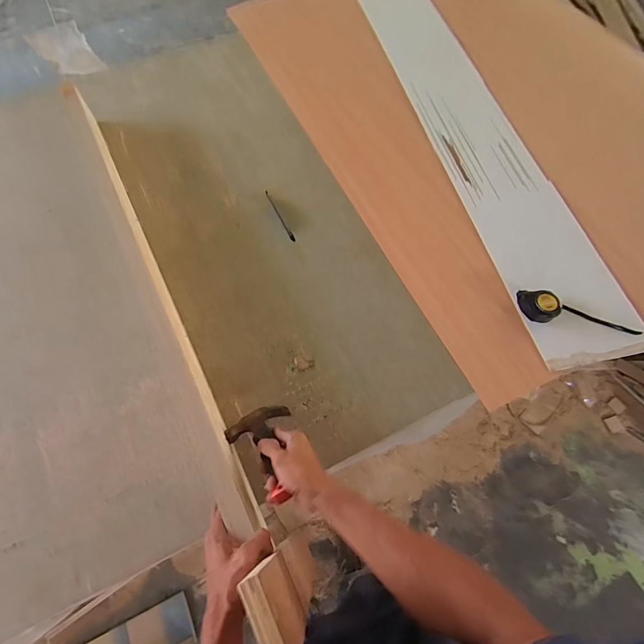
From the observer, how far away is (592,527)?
1.213 m

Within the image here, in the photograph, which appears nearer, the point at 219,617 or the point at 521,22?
the point at 219,617

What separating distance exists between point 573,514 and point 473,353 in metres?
0.963

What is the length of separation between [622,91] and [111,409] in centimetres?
146.1

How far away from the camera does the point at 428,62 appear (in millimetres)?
1048

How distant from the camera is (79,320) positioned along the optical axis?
2.392ft

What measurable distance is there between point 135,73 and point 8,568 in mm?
1131

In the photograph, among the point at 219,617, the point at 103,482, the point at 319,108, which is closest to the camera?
the point at 219,617

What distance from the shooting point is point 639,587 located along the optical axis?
1.142 meters

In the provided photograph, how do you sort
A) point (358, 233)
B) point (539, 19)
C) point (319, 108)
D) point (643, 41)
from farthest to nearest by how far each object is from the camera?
point (643, 41) > point (539, 19) > point (319, 108) > point (358, 233)

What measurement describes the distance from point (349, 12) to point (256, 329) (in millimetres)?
1035

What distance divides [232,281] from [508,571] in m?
1.232

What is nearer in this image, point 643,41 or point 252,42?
point 252,42

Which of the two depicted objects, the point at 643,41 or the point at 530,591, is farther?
the point at 643,41

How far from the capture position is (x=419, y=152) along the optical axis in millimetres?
902

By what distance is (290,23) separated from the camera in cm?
113.5

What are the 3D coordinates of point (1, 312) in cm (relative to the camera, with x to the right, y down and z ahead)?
(-60.8, -1.9, 72.0)

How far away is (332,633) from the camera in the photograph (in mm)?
475

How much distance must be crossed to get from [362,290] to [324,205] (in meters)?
0.219

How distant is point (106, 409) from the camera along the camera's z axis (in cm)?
66.1

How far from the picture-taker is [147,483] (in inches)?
23.92

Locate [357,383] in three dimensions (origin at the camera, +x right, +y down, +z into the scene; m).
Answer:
(0.063, 0.109, 0.677)

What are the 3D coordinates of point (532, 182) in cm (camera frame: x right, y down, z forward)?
(46.6, -30.8, 83.9)
